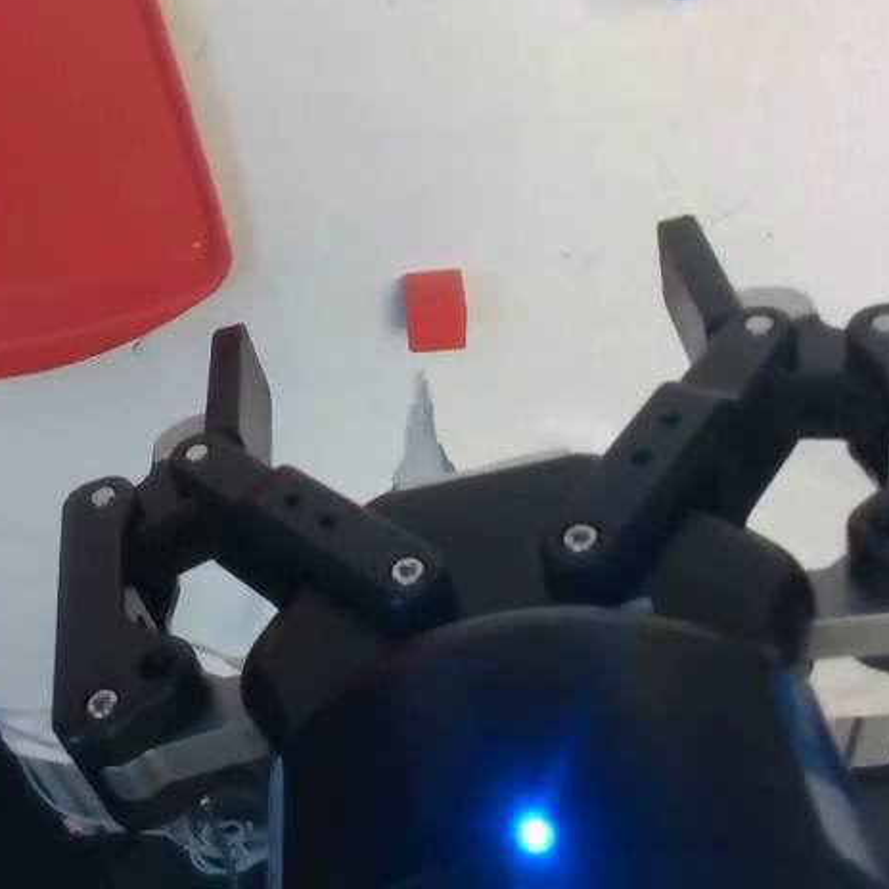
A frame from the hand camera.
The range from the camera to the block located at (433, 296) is 58 centimeters.
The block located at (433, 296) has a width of 3 centimeters.
